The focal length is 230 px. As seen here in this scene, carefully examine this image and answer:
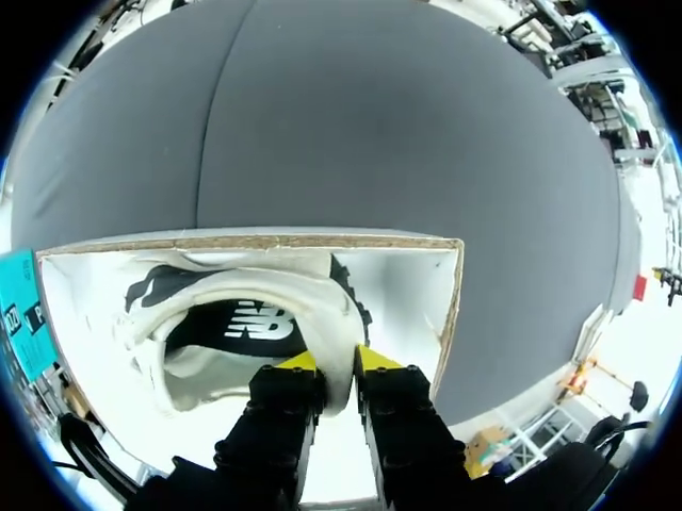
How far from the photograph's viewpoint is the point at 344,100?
0.169 m

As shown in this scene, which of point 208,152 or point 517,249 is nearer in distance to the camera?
point 208,152

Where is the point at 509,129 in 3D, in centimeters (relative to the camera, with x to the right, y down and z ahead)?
(22.2, -17.5, 19.5)

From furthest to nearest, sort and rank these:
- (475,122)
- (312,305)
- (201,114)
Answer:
1. (475,122)
2. (201,114)
3. (312,305)

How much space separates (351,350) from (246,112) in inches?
8.21

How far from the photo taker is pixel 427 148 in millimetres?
187

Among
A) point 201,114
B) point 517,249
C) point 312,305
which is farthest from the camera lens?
point 517,249

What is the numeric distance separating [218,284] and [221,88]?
0.654ft

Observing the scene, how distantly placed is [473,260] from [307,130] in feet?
0.694

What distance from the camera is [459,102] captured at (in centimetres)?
18.2

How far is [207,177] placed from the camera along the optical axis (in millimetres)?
165

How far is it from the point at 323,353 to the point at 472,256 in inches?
7.68

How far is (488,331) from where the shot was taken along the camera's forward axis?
23.9cm

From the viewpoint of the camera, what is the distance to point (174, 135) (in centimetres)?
14.9

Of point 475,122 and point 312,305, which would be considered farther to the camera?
point 475,122

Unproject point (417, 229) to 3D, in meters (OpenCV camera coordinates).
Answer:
(0.070, -0.030, 0.200)

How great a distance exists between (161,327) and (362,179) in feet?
0.602

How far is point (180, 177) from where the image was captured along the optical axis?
0.524 feet

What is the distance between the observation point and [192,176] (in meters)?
0.162

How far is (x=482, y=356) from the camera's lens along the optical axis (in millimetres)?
246

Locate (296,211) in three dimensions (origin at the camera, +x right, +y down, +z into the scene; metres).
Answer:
(-0.037, -0.042, 0.182)

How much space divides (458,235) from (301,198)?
0.158 m
